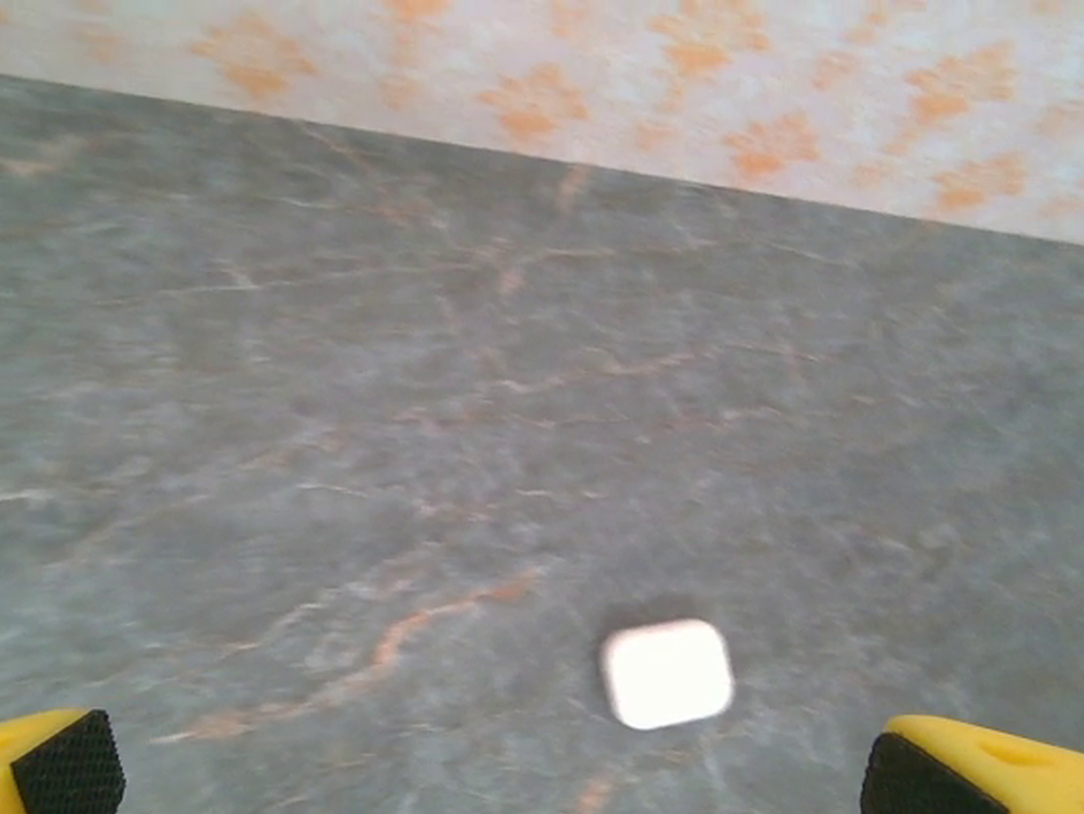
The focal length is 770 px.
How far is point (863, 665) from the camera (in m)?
0.39
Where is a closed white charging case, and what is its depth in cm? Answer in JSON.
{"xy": [667, 673], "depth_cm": 34.4}
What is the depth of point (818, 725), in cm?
37.5
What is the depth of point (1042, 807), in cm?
6.6
